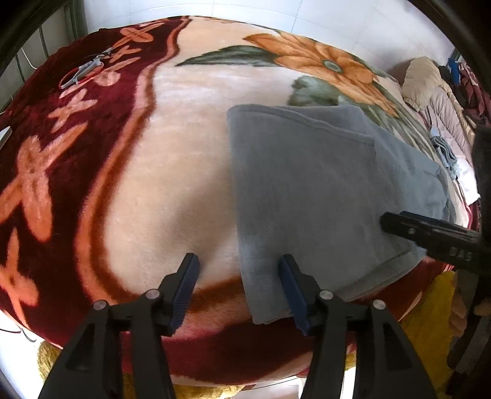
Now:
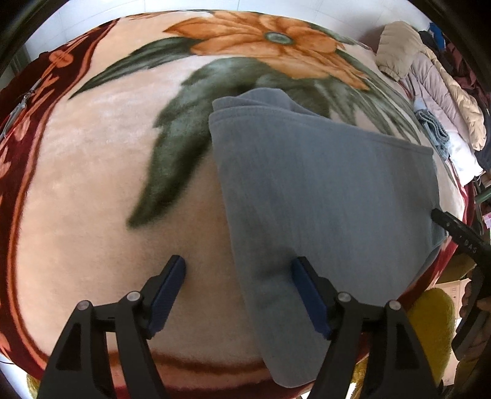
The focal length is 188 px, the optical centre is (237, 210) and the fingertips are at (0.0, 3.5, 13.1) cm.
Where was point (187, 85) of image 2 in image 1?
[296, 89]
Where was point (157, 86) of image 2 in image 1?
[274, 82]
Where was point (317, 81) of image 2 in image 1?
[369, 106]
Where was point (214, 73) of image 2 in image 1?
[309, 85]
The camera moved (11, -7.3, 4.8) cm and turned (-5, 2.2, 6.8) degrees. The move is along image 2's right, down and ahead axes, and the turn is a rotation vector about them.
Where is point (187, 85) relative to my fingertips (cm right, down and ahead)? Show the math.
Same point in image 1: (296, 89)
Lens distortion: too large to triangulate
Depth ≈ 16.7 cm
Right of the camera ≈ -5.4 cm
Down from the camera ≈ -13.5 cm
Offset = (right, down, depth) - fingertips = (-5.4, -13.5, 16.7) - (0.0, 3.5, 13.1) = (-5.4, -17.0, 3.6) cm
Between the fingers? no
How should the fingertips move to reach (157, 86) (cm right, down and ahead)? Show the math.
Same point in image 1: (274, 82)
Lens distortion: too large to triangulate
Depth ≈ 16.5 cm
Right of the camera ≈ -9.0 cm
Down from the camera ≈ -14.0 cm
Offset = (right, down, depth) - fingertips = (-9.0, -14.0, 16.5) - (0.0, 3.5, 13.1) = (-9.0, -17.5, 3.4) cm
Between the fingers? no
